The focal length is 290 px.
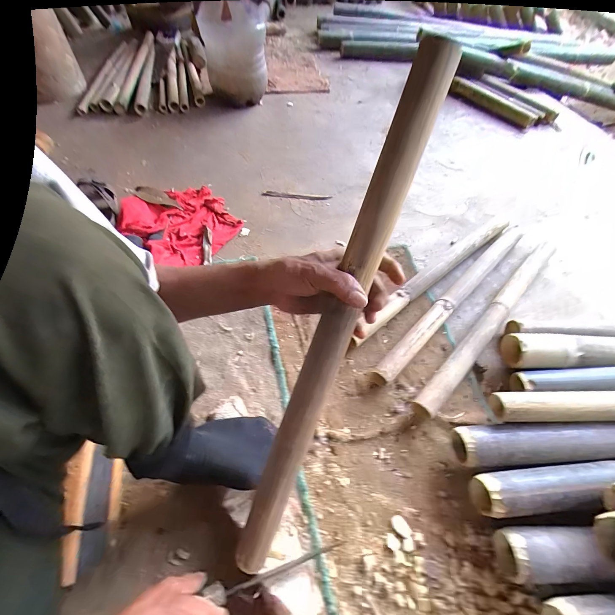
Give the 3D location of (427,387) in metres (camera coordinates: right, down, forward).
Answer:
(0.238, 0.158, 0.581)

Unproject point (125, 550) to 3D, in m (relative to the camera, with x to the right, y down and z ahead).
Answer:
(-0.283, 0.379, 0.458)

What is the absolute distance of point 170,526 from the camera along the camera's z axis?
48.2 centimetres

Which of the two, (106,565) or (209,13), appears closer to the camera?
(106,565)

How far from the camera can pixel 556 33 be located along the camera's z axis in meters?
1.024

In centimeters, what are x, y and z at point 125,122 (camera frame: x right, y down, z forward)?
(-68.8, -70.1, 111.2)

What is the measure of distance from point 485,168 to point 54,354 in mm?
1396

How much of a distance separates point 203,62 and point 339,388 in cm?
144.9

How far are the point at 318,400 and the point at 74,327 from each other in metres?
0.263

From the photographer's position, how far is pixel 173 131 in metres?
1.122

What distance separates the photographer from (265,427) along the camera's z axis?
499 millimetres

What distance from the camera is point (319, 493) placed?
1.696 ft

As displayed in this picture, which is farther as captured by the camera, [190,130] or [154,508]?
[190,130]

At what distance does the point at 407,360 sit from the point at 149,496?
53.0 centimetres

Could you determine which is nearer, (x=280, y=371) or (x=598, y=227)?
(x=280, y=371)

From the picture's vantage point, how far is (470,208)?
0.950 meters

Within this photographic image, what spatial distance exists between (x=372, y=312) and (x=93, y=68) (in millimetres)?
1712

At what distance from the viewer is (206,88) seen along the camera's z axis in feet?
4.133

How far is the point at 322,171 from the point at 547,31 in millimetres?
927

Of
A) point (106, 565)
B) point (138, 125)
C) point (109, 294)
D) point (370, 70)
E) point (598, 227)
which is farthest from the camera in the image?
point (370, 70)

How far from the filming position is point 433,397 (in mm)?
564

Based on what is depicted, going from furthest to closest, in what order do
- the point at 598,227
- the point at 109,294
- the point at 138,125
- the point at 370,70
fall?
the point at 370,70 > the point at 138,125 > the point at 598,227 > the point at 109,294

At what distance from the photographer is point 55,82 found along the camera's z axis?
3.813 feet
